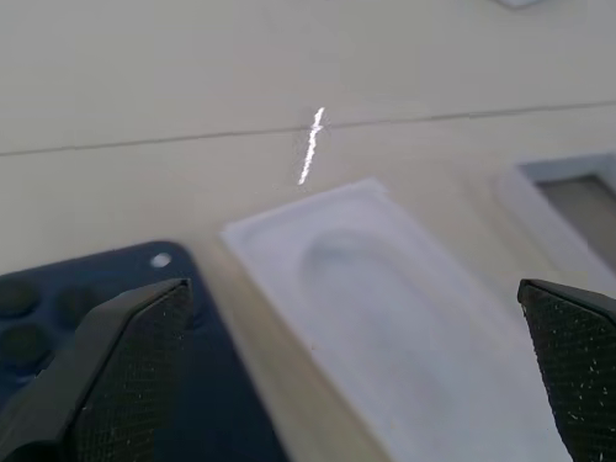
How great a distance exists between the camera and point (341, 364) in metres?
0.181

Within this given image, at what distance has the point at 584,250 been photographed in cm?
24.0

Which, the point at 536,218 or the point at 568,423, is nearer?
the point at 568,423

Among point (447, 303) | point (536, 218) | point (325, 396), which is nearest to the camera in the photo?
point (325, 396)

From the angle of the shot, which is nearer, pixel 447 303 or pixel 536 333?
pixel 536 333

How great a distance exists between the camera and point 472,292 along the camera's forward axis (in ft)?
0.723

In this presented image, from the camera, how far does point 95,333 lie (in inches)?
2.80

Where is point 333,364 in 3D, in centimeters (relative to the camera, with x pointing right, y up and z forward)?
(0.9, -5.0, 18.0)

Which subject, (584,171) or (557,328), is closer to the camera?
(557,328)

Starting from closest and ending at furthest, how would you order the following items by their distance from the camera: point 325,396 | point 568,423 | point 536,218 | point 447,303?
point 568,423, point 325,396, point 447,303, point 536,218

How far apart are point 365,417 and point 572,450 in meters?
0.094

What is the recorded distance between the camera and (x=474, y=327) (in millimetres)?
207

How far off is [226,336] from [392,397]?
0.212 ft

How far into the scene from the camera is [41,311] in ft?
0.523

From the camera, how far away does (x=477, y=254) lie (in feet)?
0.783

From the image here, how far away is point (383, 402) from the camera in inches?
6.81

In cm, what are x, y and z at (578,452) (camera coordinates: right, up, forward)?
(4.6, -3.7, 7.9)

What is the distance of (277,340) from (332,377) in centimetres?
2.4

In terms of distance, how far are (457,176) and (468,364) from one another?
0.123 m

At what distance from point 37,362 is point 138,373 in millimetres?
94

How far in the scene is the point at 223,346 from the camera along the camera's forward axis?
0.169 metres

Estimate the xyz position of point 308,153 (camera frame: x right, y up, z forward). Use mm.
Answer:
(0, 42, 266)

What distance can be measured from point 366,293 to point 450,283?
0.043 metres
